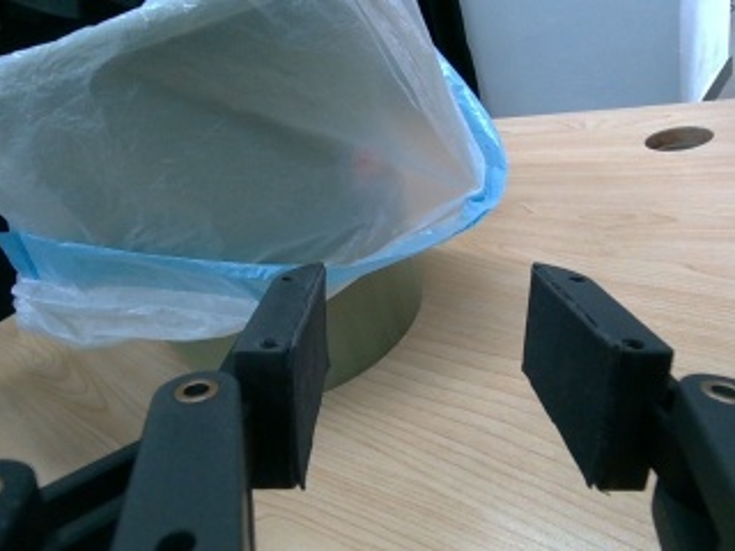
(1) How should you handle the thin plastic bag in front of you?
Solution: Gently, so it doesn't tear.
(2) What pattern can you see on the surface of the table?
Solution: The table has a light wood-grain pattern of fine lines.
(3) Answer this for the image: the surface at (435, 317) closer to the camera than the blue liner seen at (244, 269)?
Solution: No.
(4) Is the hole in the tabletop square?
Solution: No, the hole in the tabletop is round.
